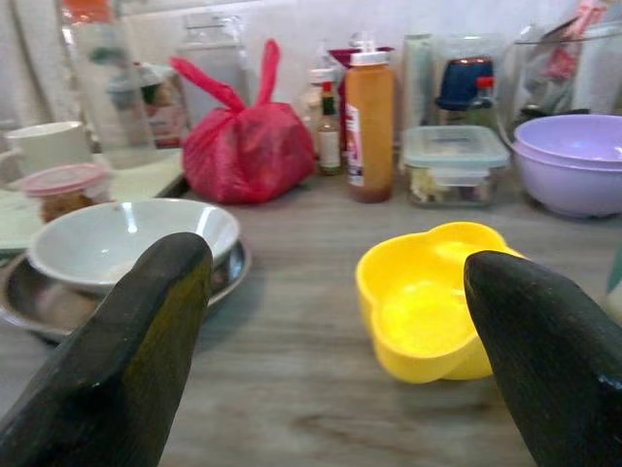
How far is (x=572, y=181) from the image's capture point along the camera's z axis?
14.50 inches

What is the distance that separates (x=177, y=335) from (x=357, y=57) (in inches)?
16.43

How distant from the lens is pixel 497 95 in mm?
614

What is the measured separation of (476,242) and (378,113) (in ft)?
0.706

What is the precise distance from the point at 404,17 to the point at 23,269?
63.7cm

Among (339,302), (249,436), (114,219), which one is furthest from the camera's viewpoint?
(114,219)

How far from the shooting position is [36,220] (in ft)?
1.487

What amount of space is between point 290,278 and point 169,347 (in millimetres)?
276

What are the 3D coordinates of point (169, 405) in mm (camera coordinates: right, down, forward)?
(-27, 33, 73)

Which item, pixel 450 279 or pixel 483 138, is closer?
pixel 450 279

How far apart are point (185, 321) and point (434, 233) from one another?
23.7 cm

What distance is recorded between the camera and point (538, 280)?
76mm

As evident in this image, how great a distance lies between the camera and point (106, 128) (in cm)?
59.9

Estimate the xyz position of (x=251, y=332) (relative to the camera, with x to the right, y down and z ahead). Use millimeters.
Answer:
(-47, 75, 289)

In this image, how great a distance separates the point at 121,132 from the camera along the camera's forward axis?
607 mm

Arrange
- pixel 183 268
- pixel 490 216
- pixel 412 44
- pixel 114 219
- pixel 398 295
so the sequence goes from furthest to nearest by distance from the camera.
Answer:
pixel 412 44 > pixel 490 216 > pixel 114 219 > pixel 398 295 > pixel 183 268

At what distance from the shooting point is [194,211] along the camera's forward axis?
0.370 metres

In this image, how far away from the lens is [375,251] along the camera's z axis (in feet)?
0.875

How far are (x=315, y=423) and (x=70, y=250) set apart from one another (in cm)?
23.5

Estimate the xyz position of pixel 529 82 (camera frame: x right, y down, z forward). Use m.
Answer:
(0.319, -0.220, 0.580)

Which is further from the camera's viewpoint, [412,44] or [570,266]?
[412,44]

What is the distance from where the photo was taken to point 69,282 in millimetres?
254

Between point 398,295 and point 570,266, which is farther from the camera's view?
point 570,266
